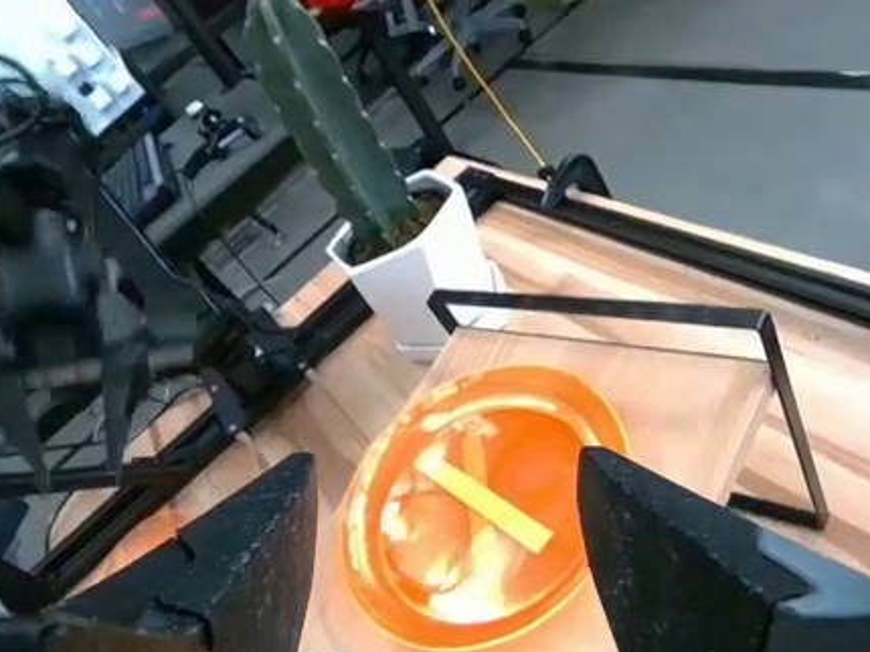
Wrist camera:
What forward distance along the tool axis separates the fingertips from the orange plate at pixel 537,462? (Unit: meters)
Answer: 0.20
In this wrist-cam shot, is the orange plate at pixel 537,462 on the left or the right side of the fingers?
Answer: right
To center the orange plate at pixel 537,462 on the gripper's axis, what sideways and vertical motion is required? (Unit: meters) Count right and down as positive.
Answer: [0.07, 0.11]
